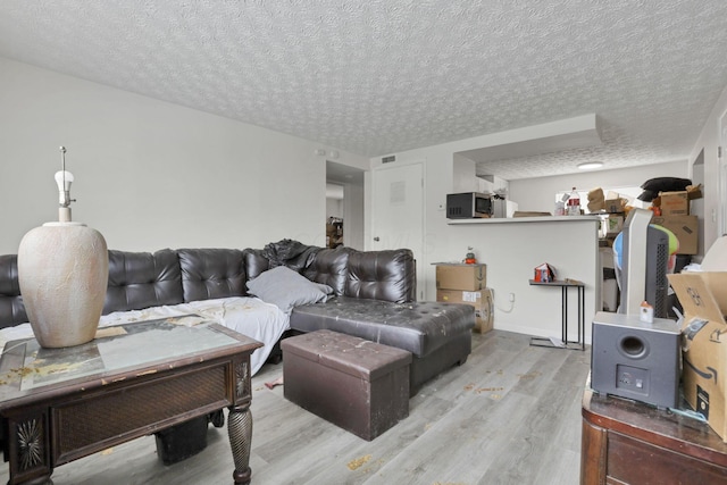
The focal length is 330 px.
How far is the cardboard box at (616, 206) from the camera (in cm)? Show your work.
Endpoints: (604, 203), (626, 203)
Actual size: about 32.1 cm
Apparent size = 626 - 604 = 22 px
Depth = focal length * actual size / apparent size = 330 * 32.1 / 22 = 481.5 cm
